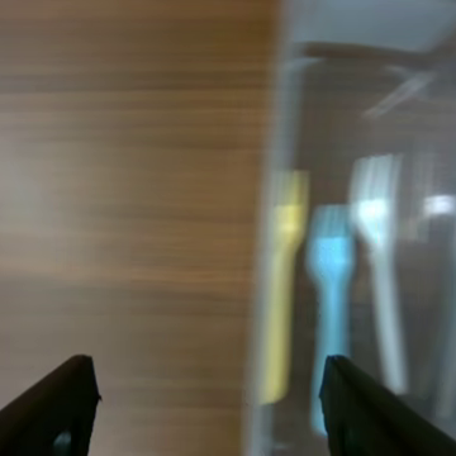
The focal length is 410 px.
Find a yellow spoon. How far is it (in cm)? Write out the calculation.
Position in the image: (290, 210)
Endpoints: (270, 402), (293, 171)
Size in the image = √((293 − 270)² + (402 − 171)²) = 232 px
Real size ≈ 16.6 cm
Depth = focal length × real size ÷ size in the image = 410 × 16.6 ÷ 232 = 29.3 cm
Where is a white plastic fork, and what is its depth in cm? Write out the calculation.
Position in the image: (374, 179)
Endpoints: (374, 156), (382, 371)
Size in the image = √((382 − 374)² + (371 − 156)²) = 215 px
Real size ≈ 15.4 cm
Depth = focal length × real size ÷ size in the image = 410 × 15.4 ÷ 215 = 29.4 cm
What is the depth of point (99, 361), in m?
0.291
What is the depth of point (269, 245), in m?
0.294
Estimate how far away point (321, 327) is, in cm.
29.2
